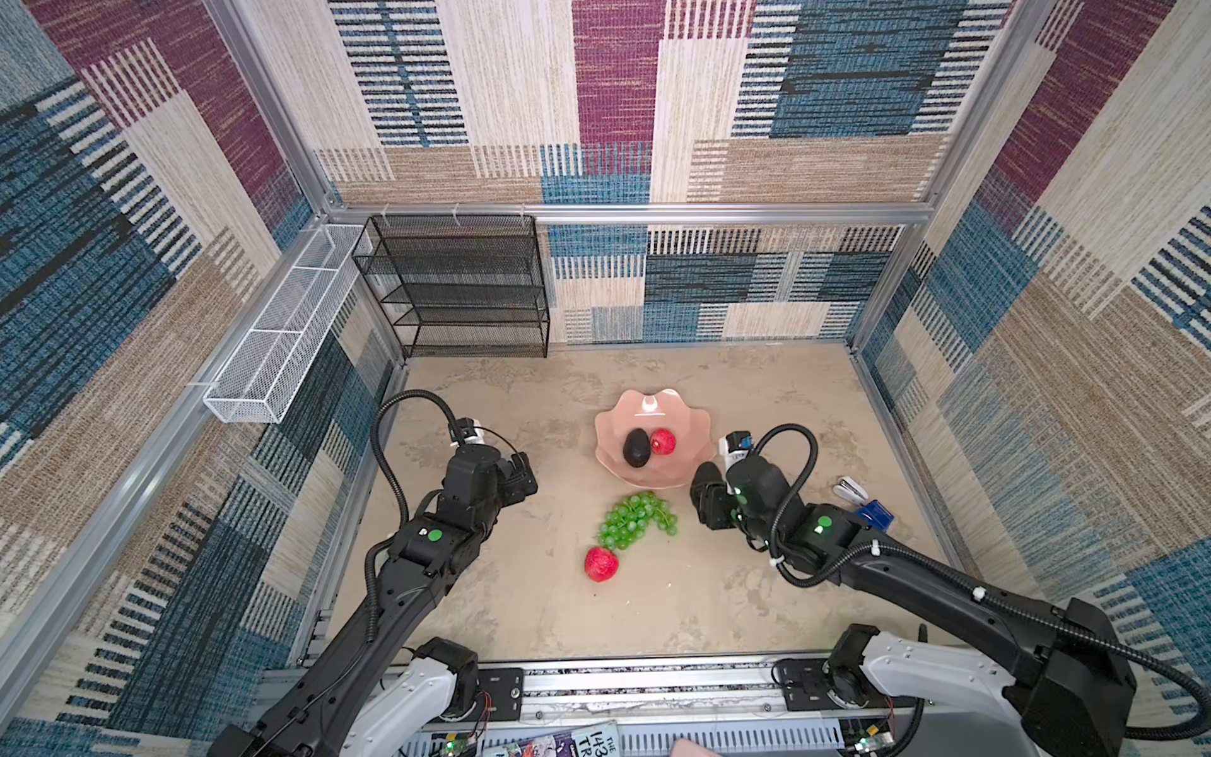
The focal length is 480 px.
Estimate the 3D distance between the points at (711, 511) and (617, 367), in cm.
56.7
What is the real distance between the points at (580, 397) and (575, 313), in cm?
21.7
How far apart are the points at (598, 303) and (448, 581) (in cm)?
78.3
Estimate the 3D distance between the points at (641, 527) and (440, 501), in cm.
40.9
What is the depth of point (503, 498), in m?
0.71
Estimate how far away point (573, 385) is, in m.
1.17
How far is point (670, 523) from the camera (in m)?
0.92
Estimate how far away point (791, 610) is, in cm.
83.5
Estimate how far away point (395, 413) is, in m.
1.12
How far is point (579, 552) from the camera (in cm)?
89.0
